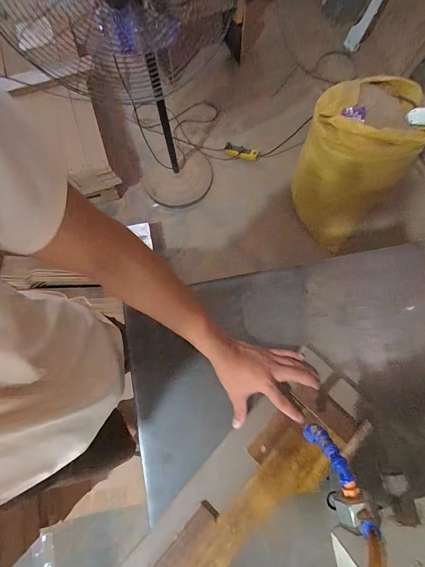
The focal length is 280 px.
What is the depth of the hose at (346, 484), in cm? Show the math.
Opposite edges: (312, 423), (368, 538)
Real span ≈ 12.4 cm
Span in pixels = √((368 - 312)² + (538 - 423)²) = 128 px
Distance = focal length · real span / span in pixels = 280 · 12.4 / 128 = 27.1 cm
